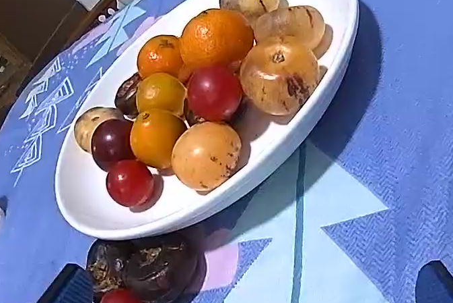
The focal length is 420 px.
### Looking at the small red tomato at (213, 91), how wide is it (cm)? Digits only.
3.1

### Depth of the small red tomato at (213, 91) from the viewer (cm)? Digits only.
21.8

